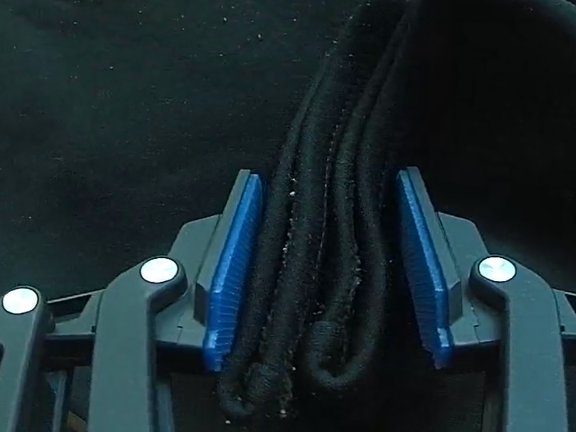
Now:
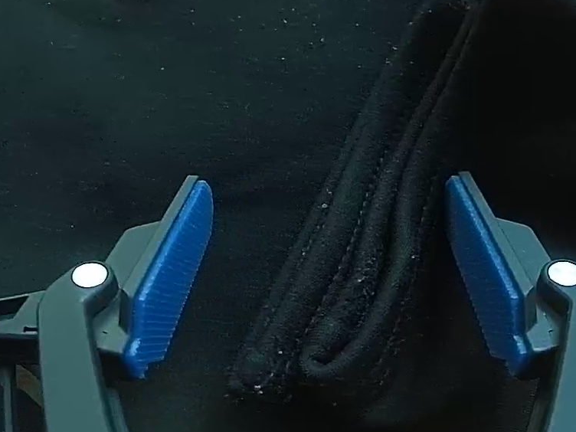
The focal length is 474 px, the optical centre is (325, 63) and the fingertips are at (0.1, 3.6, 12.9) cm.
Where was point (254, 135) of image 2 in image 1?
[191, 127]
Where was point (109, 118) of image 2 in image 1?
[64, 113]
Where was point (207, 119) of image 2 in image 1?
[149, 112]
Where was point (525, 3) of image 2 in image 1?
out of view
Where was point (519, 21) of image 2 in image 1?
[461, 12]
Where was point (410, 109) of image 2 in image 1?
[351, 103]
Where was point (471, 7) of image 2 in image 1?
out of view
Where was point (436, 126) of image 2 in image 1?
[381, 121]
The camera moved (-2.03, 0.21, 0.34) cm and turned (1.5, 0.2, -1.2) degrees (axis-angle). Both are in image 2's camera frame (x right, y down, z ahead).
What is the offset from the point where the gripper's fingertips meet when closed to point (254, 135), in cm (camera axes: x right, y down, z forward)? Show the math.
Same point in image 1: (191, 127)
Lens distortion: small
Without the rotation = (191, 127) rotated by (-1.5, -0.2, 1.2) degrees = (187, 137)
Disparity in x = 187 − 254 = -67 px
Pixels from centre = 187 − 325 = -138 px
Depth = (focal length × move right − pixels from centre × move ahead) / disparity = (474 × (-2.03) − (-138) × 0.34) / (-67) = (-962.22 − (-46.92)) / (-67) = -915.3 / (-67) = 13.7 cm
Right of the camera = (x − centre x) × depth / focal length = (254 − 325) × 13.7 / 474 = -2.1 cm
Down from the camera = (y − centre y) × depth / focal length = (135 − 63) × 13.7 / 474 = 2.1 cm
Offset = (right, down, depth) − fingertips = (-2.1, 2.1, 13.7) − (0.1, 3.6, 12.9) = (-2.2, -1.5, 0.8) cm
Is that point where the fingertips would close? maybe
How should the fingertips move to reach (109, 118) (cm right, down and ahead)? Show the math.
Same point in image 1: (64, 113)
Lens distortion: too large to triangulate
Depth by eye ≈ 13.3 cm
Right of the camera ≈ -6.6 cm
Down from the camera ≈ 1.7 cm
Offset = (right, down, depth) − fingertips = (-6.6, 1.7, 13.3) − (0.1, 3.6, 12.9) = (-6.7, -1.9, 0.4) cm
Is that point where the fingertips would close? no
